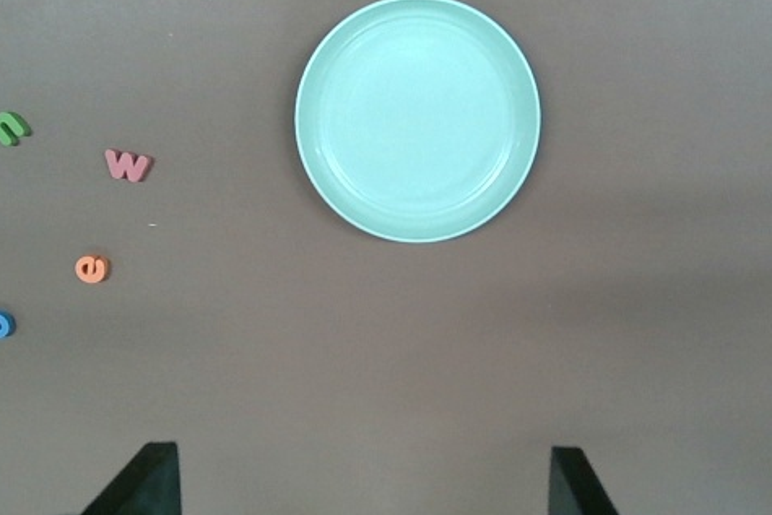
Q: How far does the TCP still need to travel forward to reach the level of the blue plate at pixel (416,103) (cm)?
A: In the gripper's forward direction, the gap from the tips to the blue plate at pixel (416,103) measures 37.6 cm.
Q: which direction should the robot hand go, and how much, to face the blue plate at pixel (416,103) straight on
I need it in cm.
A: For a straight-on approach to the blue plate at pixel (416,103), shift the end effector 1.8 cm right and 12.4 cm up.
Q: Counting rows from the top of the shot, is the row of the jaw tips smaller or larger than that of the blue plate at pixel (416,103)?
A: The row number is larger for the jaw tips.
